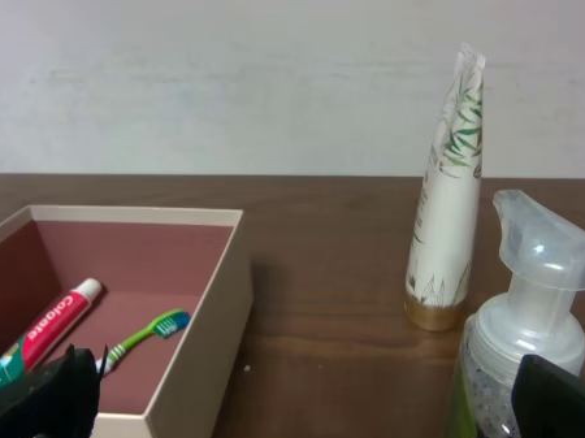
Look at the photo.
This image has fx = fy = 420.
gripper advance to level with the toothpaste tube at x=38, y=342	18.0 centimeters
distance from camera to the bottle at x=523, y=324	16.1 centimeters
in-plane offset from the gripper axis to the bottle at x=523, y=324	right 8.4 centimeters, then down 2.8 centimeters
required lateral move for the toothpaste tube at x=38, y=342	left
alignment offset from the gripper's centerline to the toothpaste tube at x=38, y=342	left 20.2 centimeters, then down 13.6 centimeters
